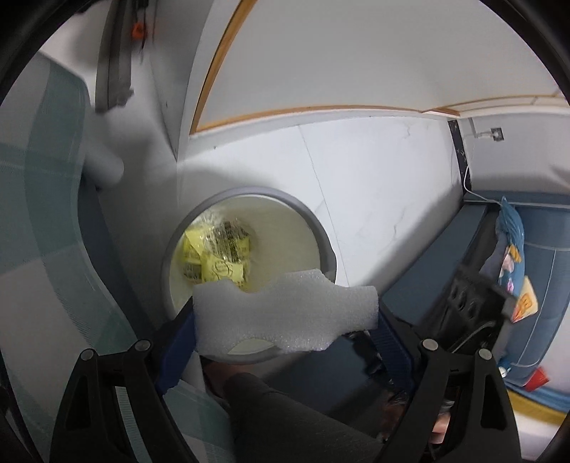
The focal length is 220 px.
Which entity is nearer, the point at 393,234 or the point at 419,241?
the point at 393,234

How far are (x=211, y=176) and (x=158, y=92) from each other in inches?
8.39

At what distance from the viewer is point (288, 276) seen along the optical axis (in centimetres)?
10.7

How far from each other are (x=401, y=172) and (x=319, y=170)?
15.26 inches

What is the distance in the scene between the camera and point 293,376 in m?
0.523

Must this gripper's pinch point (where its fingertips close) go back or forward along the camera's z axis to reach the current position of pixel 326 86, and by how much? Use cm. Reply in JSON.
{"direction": "forward", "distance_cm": 10.3}

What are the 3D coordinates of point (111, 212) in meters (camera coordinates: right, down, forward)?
(-0.320, -0.056, 0.311)

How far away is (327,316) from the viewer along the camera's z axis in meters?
0.094

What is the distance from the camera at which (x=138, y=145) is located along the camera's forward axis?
0.317 meters

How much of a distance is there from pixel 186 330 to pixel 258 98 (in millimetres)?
260

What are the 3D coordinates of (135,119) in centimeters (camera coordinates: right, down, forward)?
(-28.7, -23.7, 30.0)

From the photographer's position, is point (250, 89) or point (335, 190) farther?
point (335, 190)

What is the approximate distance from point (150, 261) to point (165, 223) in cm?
7.9

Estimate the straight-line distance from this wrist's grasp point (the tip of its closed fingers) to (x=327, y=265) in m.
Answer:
0.159

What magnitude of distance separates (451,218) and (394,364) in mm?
1322

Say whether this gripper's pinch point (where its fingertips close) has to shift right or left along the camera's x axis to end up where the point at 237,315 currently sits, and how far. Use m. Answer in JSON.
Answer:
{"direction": "left", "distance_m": 0.021}

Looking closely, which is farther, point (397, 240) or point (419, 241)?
point (419, 241)

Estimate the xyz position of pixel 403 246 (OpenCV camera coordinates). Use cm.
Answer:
(44.7, 1.5, 73.5)

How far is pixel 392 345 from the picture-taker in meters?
0.075

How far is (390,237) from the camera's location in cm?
68.5

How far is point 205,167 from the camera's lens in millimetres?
391

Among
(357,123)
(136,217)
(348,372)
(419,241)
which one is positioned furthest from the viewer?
(419,241)

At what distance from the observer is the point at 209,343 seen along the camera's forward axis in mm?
88

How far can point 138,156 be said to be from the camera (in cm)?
32.2

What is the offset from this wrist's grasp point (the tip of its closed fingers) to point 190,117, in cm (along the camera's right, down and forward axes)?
(-11.2, -18.6, 8.6)

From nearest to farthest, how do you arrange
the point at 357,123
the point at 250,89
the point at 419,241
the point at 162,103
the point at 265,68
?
the point at 265,68, the point at 250,89, the point at 162,103, the point at 357,123, the point at 419,241

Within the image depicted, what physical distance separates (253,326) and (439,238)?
1051 millimetres
